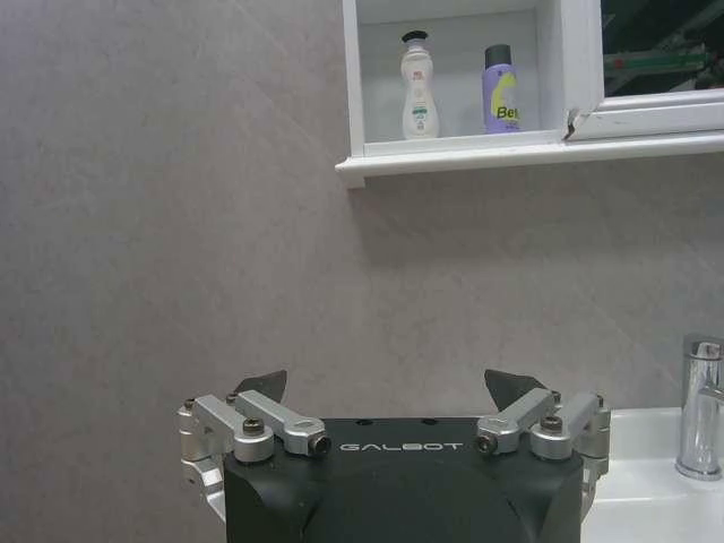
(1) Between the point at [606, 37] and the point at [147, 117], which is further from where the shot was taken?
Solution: The point at [147, 117]
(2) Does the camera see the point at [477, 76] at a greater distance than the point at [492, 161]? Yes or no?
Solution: Yes
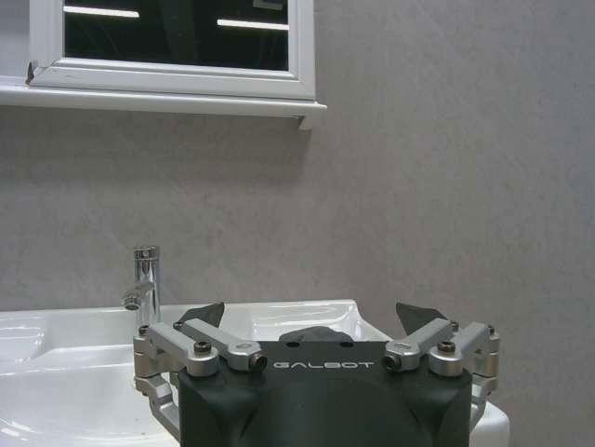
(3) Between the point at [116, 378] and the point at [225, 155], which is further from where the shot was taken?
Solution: The point at [225, 155]
